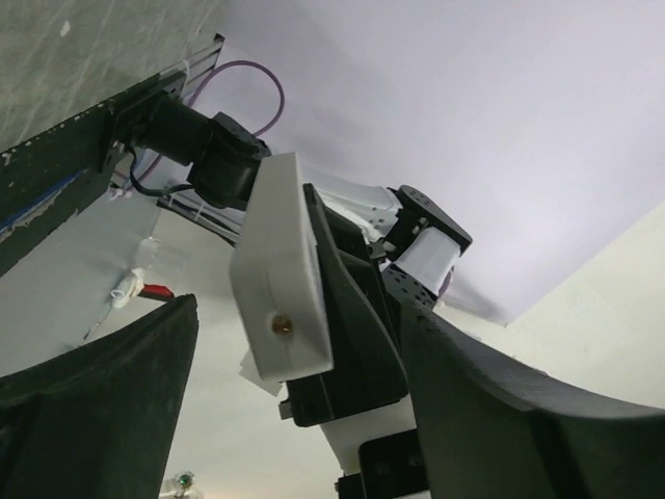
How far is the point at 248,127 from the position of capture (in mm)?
795

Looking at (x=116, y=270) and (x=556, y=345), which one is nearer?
(x=116, y=270)

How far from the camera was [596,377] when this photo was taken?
3.849 feet

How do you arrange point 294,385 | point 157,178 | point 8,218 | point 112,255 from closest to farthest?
point 294,385, point 8,218, point 112,255, point 157,178

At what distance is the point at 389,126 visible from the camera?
77.1 cm

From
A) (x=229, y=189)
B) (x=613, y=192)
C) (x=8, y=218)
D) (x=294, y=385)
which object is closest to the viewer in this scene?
(x=294, y=385)

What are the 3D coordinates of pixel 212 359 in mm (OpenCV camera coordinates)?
(-349, 318, 1286)

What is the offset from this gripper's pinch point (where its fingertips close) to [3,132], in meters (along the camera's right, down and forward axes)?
(-0.183, -0.088, 0.108)

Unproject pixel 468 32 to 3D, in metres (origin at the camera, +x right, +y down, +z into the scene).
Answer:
(0.206, -0.330, 0.689)

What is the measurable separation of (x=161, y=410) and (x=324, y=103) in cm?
70.7

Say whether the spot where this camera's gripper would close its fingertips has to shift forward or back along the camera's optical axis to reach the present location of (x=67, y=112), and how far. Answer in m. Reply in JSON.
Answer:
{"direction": "forward", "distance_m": 0.172}

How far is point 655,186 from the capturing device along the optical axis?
2.723 ft

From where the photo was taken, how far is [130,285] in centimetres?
84.7

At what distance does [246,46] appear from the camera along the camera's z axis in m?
0.720

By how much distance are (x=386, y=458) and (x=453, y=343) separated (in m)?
0.170

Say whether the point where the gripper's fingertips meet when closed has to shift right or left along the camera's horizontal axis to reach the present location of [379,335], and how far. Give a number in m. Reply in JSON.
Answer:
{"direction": "right", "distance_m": 0.036}

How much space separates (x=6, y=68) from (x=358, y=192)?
0.406m

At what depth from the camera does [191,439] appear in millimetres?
1509

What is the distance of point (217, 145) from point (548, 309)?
0.889 m

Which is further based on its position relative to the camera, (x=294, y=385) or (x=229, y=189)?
(x=229, y=189)

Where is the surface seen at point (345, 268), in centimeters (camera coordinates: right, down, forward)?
(0.6, 0.9, 22.1)

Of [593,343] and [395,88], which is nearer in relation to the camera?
[395,88]

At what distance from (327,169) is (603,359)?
864mm

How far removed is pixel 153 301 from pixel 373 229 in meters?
0.773

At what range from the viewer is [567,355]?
1137 millimetres

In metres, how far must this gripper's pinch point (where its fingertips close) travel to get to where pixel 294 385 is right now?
0.105

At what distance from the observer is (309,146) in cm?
80.0
